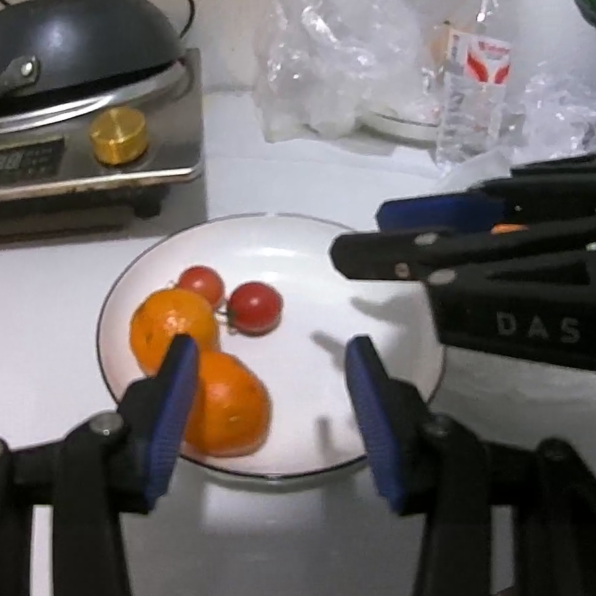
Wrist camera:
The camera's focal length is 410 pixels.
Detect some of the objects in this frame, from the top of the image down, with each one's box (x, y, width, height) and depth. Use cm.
- white plate: [97, 215, 347, 264]; 17.3 cm
- red cherry tomato: [176, 265, 49, 44]; 22.4 cm
- red cherry tomato: [227, 282, 56, 54]; 21.1 cm
- orange fruit: [129, 289, 90, 86]; 17.9 cm
- orange fruit: [185, 351, 87, 106]; 14.3 cm

